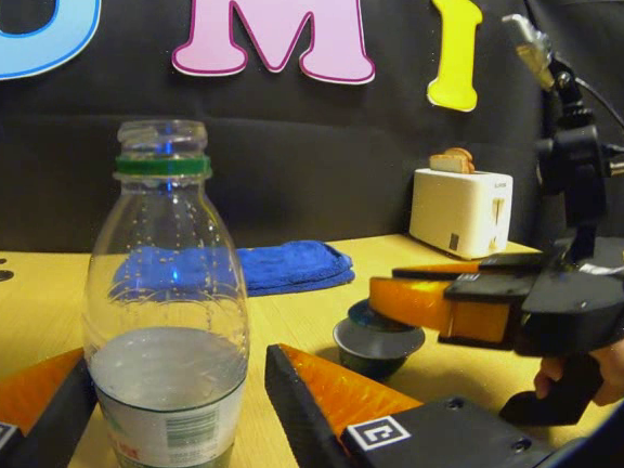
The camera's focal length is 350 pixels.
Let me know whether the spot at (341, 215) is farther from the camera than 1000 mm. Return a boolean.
False
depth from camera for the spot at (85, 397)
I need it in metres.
0.104
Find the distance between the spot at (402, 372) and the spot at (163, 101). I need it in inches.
19.3
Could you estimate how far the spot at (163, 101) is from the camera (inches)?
16.7
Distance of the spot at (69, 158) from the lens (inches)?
15.7
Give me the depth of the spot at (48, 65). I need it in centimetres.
31.7
